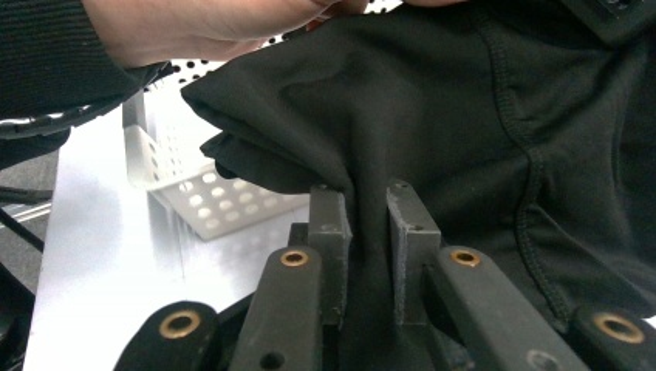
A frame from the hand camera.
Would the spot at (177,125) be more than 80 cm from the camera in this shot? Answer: No.
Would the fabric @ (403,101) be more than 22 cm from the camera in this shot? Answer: No.
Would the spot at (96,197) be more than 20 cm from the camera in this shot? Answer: Yes.
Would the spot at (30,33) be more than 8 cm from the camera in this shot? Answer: Yes.
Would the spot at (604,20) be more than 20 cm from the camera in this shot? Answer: No.
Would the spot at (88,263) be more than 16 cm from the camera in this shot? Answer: Yes.
